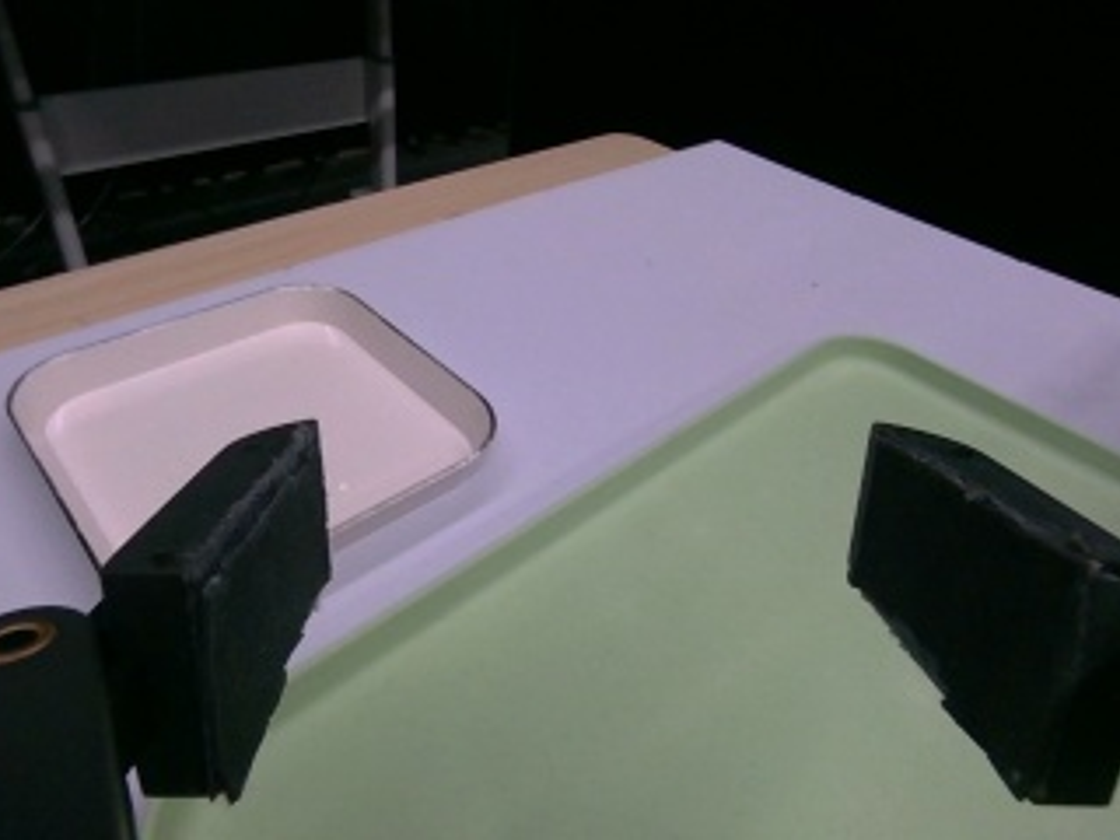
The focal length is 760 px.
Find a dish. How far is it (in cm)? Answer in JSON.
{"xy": [250, 404], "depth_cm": 32.9}
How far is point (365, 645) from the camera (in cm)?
23.0
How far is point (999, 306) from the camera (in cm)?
45.8
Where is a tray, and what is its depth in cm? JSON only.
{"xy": [764, 610], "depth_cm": 26.2}
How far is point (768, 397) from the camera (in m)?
0.353
